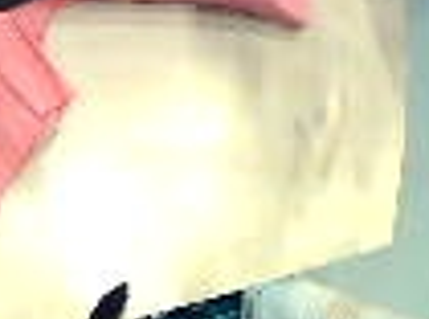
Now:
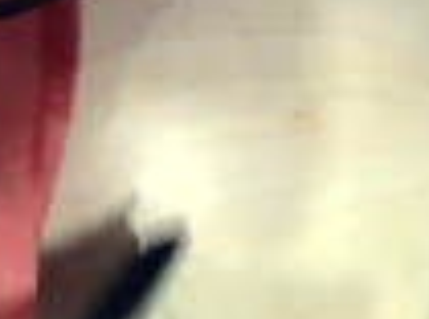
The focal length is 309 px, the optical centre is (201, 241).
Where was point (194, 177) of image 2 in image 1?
[49, 170]
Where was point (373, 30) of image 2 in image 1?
[125, 131]
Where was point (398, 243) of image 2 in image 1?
[135, 213]
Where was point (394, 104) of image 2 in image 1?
[131, 157]
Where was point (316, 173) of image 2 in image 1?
[91, 177]
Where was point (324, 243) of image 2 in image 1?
[94, 202]
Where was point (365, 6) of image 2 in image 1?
[123, 122]
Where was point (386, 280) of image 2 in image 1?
[129, 229]
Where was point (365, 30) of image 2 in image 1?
[121, 131]
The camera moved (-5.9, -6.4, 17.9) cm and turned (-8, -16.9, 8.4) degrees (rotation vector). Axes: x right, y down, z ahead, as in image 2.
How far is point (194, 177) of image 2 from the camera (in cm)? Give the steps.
In image 1: (49, 170)
Lens distortion: too large to triangulate
Estimated depth ≈ 7.0 cm
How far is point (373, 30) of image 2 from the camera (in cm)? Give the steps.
In image 1: (125, 131)
Lens distortion: too large to triangulate
Estimated depth ≈ 7.4 cm
